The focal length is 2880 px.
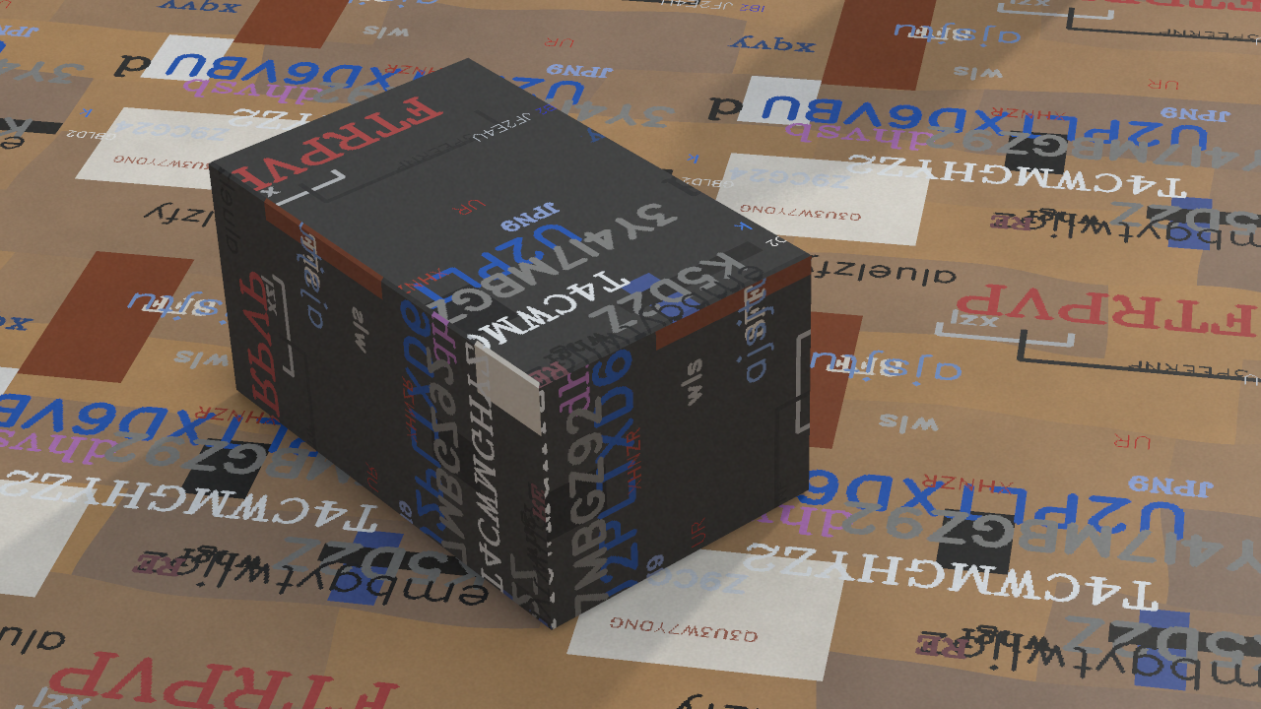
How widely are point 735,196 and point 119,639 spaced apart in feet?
0.793

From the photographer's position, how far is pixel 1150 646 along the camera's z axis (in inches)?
25.58

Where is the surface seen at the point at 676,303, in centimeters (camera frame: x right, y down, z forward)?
(1.0, -1.1, 64.6)

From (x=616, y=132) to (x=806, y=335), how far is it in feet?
0.629

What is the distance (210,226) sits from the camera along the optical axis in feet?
2.662

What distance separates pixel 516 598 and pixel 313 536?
57mm

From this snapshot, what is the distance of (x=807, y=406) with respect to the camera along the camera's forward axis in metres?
0.686

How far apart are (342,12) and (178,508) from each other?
0.262 m

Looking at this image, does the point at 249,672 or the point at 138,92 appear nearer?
the point at 249,672

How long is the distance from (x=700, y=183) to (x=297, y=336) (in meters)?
0.164

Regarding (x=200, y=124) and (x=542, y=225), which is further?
(x=200, y=124)

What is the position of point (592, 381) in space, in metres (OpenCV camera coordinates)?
(-0.008, 0.006, 0.631)

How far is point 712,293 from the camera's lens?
64.9 cm

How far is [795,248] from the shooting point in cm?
66.4

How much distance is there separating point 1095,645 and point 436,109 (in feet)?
0.696

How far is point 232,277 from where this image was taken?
0.719 m

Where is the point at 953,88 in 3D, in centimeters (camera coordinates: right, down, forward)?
(9.7, -8.0, 86.7)

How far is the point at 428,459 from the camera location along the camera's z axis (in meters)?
0.674

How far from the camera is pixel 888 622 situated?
0.659m

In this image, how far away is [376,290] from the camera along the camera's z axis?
661mm
